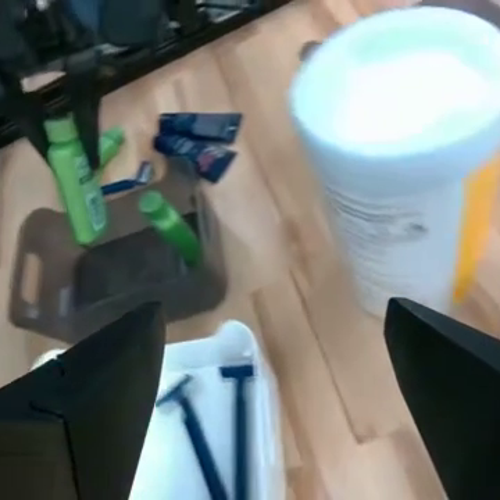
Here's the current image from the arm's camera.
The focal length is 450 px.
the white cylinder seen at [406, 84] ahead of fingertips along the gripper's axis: 13 cm.
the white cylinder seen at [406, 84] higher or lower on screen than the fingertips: Higher.
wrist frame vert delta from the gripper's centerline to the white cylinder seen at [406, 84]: Up by 5 cm.
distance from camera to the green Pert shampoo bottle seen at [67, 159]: 34 cm.
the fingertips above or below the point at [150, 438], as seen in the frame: Above.
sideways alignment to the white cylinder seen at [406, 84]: Right by 7 cm.
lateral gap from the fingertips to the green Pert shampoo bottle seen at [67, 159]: Left by 14 cm.
